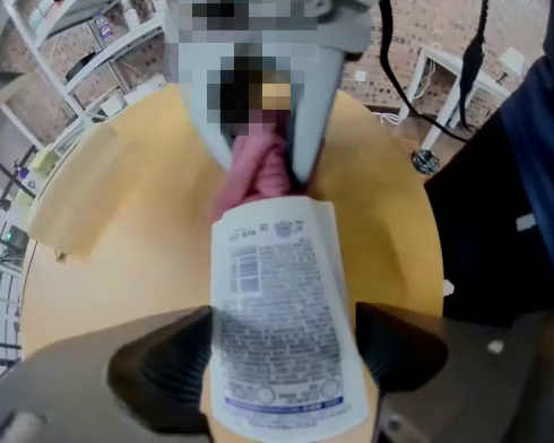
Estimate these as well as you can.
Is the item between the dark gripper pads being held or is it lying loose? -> It appears to be held between the two dark pads.
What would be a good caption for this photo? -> Gripper holding a white labelled container over a yellow table
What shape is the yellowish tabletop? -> It has a rounded, curved edge, like a round or oval table.
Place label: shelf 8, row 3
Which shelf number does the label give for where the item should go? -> Shelf 8
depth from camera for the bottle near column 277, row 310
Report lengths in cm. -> 6.2
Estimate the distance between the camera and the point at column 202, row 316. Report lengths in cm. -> 6.7
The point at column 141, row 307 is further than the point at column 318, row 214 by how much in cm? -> 5.2
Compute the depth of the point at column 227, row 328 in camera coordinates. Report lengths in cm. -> 6.6
